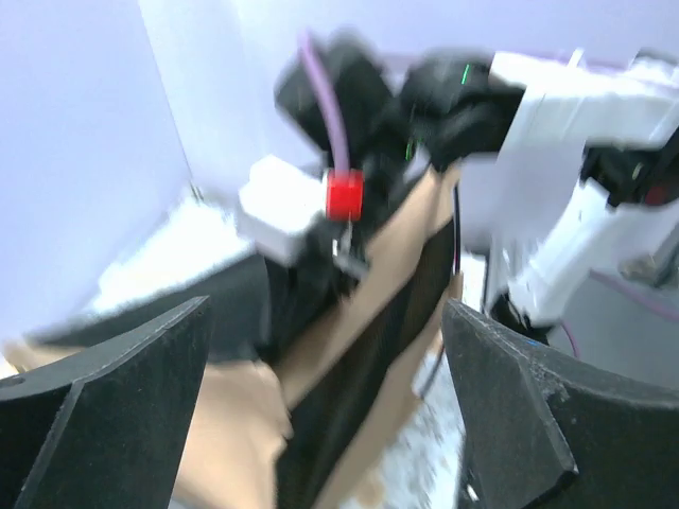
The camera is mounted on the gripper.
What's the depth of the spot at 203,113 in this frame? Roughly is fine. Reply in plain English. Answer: That's 91 cm.
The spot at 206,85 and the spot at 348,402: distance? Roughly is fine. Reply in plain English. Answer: Straight line: 76 cm.
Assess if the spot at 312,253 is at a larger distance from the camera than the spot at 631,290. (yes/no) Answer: no
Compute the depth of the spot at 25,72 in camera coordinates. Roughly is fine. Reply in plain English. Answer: Approximately 63 cm.
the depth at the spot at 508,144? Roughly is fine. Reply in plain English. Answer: The depth is 32 cm.
